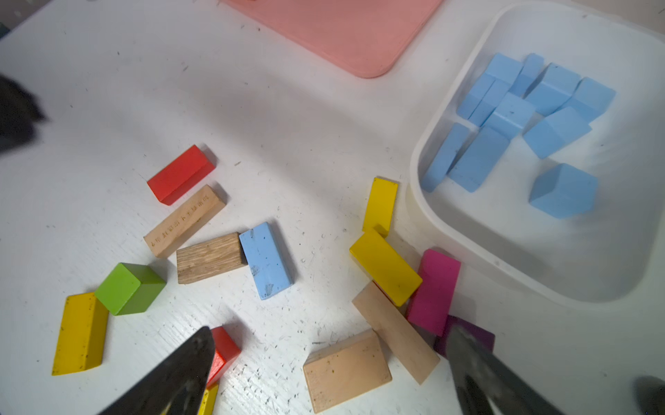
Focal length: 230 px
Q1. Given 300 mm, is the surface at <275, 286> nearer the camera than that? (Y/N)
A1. Y

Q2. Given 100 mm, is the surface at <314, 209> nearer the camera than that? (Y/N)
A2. N

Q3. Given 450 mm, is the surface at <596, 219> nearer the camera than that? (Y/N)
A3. Y

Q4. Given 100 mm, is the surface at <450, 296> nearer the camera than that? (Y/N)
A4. N

